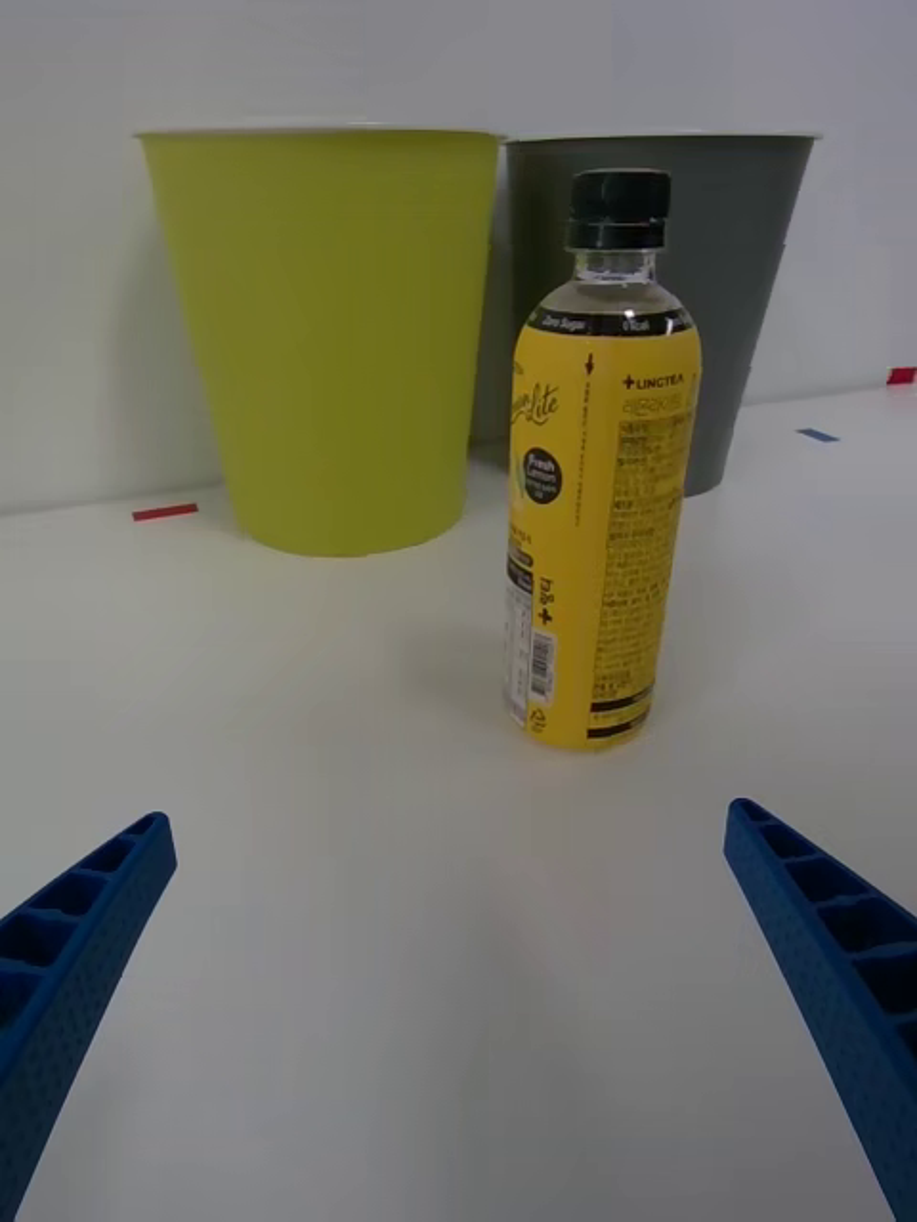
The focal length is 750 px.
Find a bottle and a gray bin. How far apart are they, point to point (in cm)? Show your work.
Bottle: pixel (606, 388), depth: about 23.3 cm
Gray bin: pixel (730, 214), depth: about 44.2 cm
Difference in the image plane: about 20.4 cm
Depth difference = 44.2 - 23.3 = 20.9 cm
Distance = sqrt(difference in the image plane^2 + depth difference^2) = sqrt(20.4^2 + 20.9^2) = 29.2 cm
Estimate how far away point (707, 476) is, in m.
0.554
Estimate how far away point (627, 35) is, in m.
0.557
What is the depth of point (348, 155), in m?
0.340
